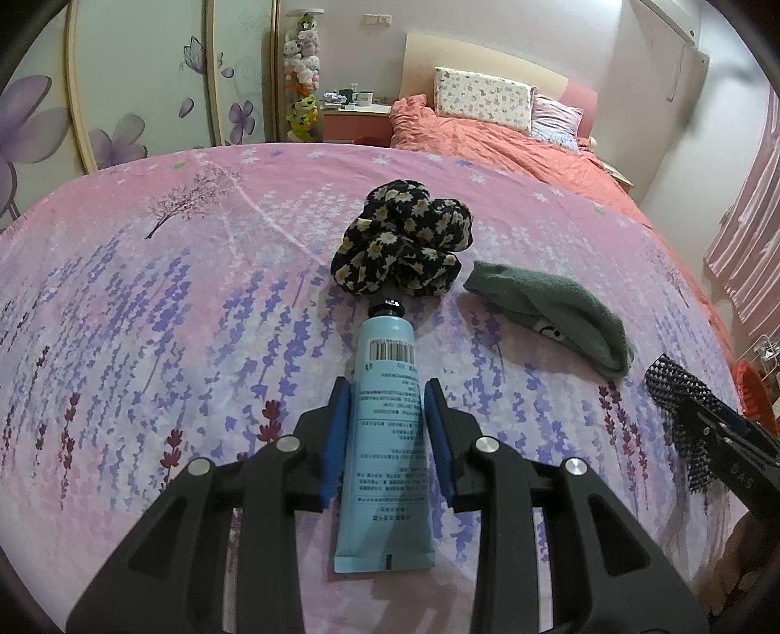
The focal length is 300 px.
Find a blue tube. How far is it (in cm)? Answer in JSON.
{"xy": [385, 439], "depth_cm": 9.7}
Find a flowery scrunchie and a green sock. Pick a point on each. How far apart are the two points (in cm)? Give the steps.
Flowery scrunchie: at (405, 239), depth ≈ 14.1 cm
Green sock: at (551, 312), depth ≈ 14.5 cm
Offset in the image plane ≈ 8.7 cm
Depth offset = 14.5 − 14.1 = 0.4 cm
Distance = √(offset in the image plane² + depth offset²) = √(8.7² + 0.4²) = 8.7 cm
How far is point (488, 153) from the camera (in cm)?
110.9
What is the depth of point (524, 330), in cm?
16.4
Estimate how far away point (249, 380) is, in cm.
12.8
